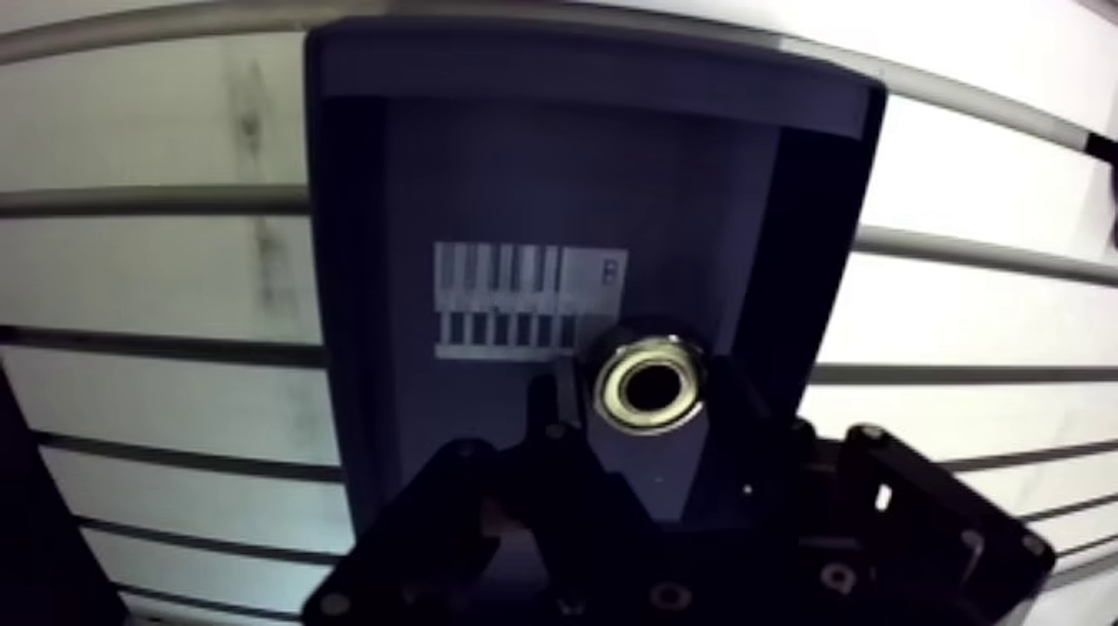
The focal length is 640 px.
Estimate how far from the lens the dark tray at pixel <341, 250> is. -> 13.9 cm
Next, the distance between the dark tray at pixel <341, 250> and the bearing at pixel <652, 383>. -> 9.4 cm
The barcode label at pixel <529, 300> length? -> 5.0 cm
